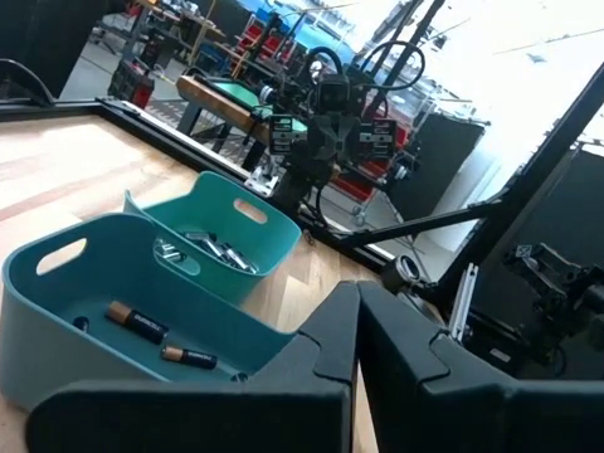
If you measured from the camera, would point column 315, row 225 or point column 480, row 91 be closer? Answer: point column 315, row 225
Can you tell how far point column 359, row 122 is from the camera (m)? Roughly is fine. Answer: 0.6 meters
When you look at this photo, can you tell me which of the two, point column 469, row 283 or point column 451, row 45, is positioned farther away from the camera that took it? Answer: point column 451, row 45
